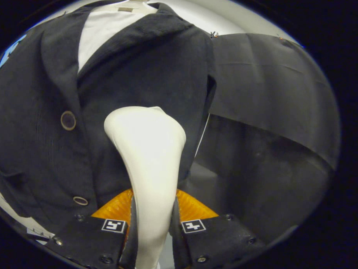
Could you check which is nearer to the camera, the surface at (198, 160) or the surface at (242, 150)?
surface at (242, 150)
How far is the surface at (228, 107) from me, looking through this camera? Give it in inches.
23.0
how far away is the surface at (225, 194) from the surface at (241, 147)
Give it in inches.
13.3
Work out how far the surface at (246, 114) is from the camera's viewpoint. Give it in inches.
20.4
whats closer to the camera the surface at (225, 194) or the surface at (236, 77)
surface at (236, 77)
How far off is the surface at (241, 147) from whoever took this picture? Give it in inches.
23.7
